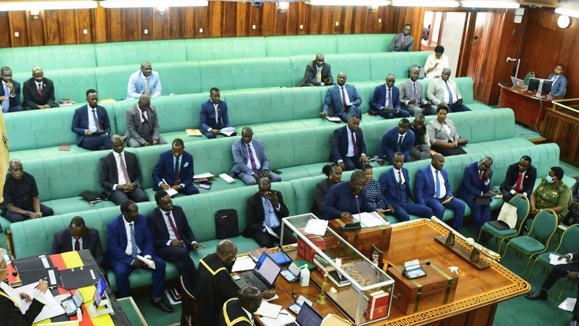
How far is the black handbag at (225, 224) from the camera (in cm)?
776.6
